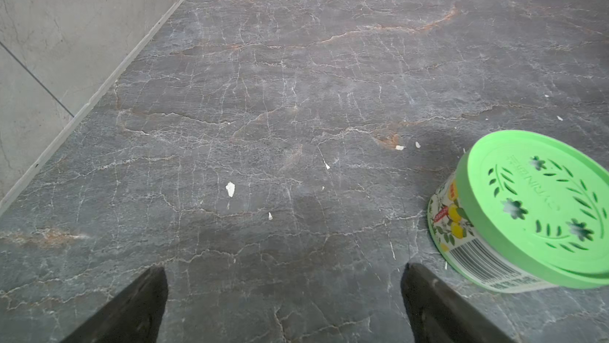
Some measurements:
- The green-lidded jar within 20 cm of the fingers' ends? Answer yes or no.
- yes
